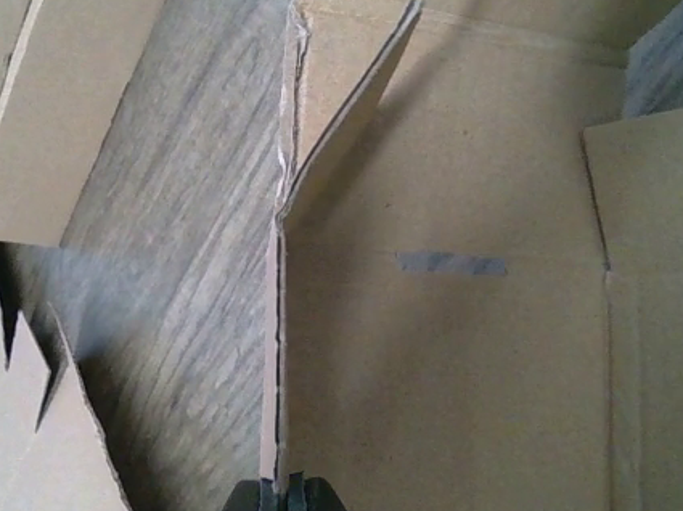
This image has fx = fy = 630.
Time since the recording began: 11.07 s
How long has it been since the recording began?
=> It has been 11.07 seconds since the recording began.
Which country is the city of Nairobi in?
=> Kenya
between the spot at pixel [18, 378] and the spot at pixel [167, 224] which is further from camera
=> The spot at pixel [18, 378].
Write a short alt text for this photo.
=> A gripper holds the edge of a piece of cardboard above a wood-patterned surface.
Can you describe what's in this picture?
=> Seen from above, pieces of folded and cut brown cardboard lie on a greyish wood-grain surface, with dark gripper tips at the bottom edge holding a cardboard flap.
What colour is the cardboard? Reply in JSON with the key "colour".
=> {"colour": "brown"}
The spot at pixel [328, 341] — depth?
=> About 13.1 centimetres.
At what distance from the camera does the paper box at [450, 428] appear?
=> About 13.9 centimetres.
